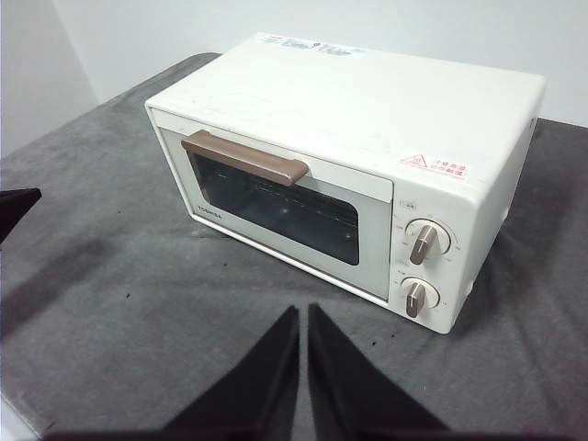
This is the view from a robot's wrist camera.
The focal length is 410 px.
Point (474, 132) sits 0.34 m from the camera.
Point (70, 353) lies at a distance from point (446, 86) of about 0.49 m.
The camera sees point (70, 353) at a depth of 0.47 m.
